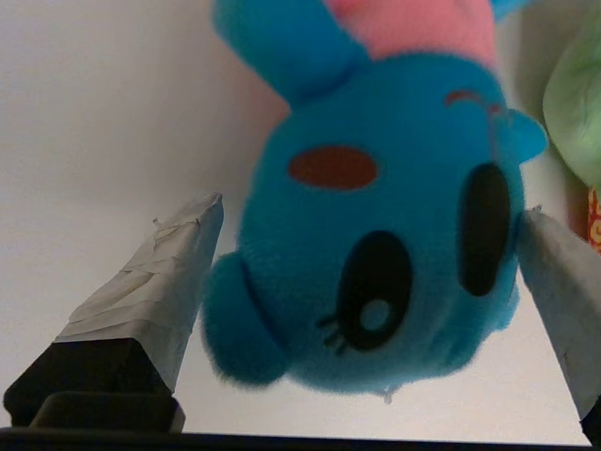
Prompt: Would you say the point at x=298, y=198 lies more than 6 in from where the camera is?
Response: nope

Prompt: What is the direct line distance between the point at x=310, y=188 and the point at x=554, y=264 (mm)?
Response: 65 mm

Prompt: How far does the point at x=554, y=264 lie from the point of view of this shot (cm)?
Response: 9.7 cm

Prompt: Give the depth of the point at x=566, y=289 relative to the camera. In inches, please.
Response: 3.6 in

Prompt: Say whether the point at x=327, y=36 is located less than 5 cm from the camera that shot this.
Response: nope

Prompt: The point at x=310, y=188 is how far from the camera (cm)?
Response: 10.6 cm

